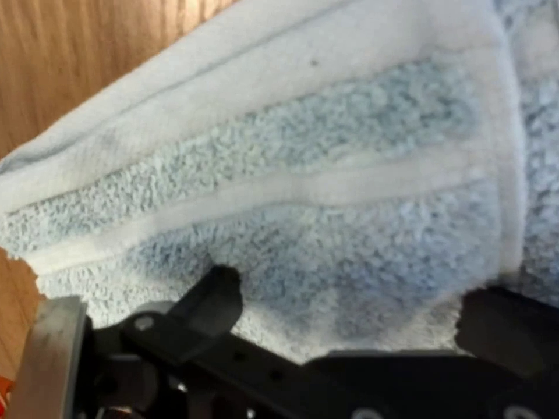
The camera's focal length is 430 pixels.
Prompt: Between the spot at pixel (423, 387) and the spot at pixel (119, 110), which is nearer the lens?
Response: the spot at pixel (423, 387)

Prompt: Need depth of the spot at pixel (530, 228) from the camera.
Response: approximately 10.7 cm

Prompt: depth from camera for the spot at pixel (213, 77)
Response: approximately 10.8 cm

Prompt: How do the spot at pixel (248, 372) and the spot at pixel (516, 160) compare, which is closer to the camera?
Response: the spot at pixel (248, 372)

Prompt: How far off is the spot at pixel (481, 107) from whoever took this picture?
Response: approximately 9.7 cm

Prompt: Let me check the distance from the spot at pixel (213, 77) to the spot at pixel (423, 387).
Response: approximately 8.4 cm

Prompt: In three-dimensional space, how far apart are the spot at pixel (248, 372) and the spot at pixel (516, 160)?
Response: approximately 7.6 cm

